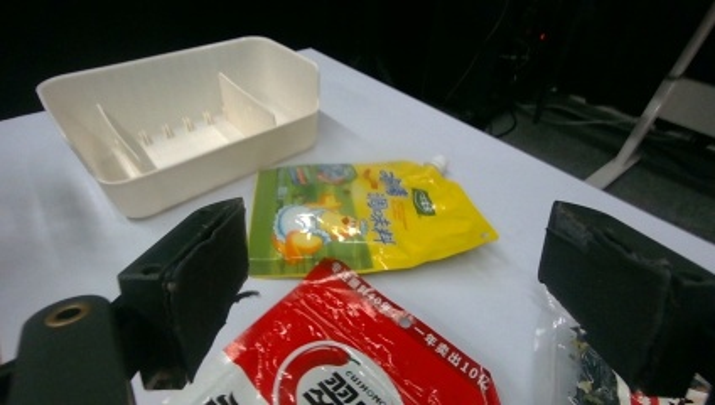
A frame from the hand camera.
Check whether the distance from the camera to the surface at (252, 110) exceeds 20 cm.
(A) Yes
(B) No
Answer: (A) Yes
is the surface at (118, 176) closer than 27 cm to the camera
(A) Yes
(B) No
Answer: (B) No
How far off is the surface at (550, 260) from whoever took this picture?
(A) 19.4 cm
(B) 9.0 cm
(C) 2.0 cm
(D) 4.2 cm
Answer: (B) 9.0 cm
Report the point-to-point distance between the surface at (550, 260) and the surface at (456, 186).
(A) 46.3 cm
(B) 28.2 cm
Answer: (B) 28.2 cm
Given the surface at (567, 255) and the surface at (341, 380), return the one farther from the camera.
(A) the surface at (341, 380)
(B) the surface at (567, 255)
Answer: (A) the surface at (341, 380)
